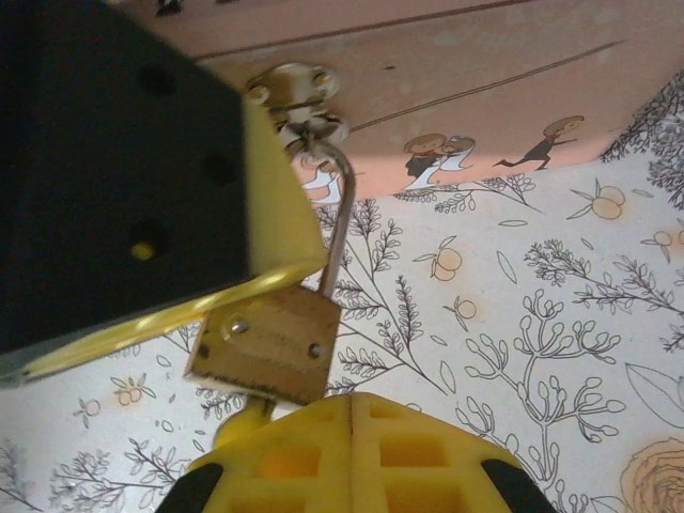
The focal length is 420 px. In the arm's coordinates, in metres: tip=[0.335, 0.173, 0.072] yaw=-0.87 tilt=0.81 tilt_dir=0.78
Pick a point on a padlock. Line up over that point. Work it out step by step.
Padlock: at (267, 344)
Spot straight below the gripper: (363, 416)
Error right in the picture ~ -0.017 m
Error up in the picture ~ 0.014 m
Picture right, in the arm's axes = (cos(yaw), sin(yaw)) = (cos(-0.87), sin(-0.87)) = (0.645, -0.764)
Picture up, in the arm's axes = (-sin(yaw), cos(yaw)) = (0.764, 0.645)
Move = error right * picture right + error up * picture up = -0.017 * (0.645, -0.764) + 0.014 * (0.764, 0.645) = (0.000, 0.022) m
New position = tip + move = (0.335, 0.173) + (0.000, 0.022) = (0.335, 0.195) m
Distance to move = sqrt(0.000**2 + 0.022**2) = 0.022 m
Lined up to begin with (within 0.02 m)? 0.022 >= 0.02, so no
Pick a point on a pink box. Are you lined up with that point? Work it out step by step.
Pink box: at (449, 75)
Spot straight below the gripper: (363, 416)
Error right in the picture ~ 0.029 m
Error up in the picture ~ 0.083 m
Picture right, in the arm's axes = (cos(yaw), sin(yaw)) = (cos(-0.87), sin(-0.87)) = (0.645, -0.764)
Picture up, in the arm's axes = (-sin(yaw), cos(yaw)) = (0.764, 0.645)
Move = error right * picture right + error up * picture up = 0.029 * (0.645, -0.764) + 0.083 * (0.764, 0.645) = (0.082, 0.031) m
New position = tip + move = (0.335, 0.173) + (0.082, 0.031) = (0.417, 0.204) m
Distance to move = sqrt(0.082**2 + 0.031**2) = 0.088 m
Lined up (within 0.02 m)? 0.088 >= 0.02, so no
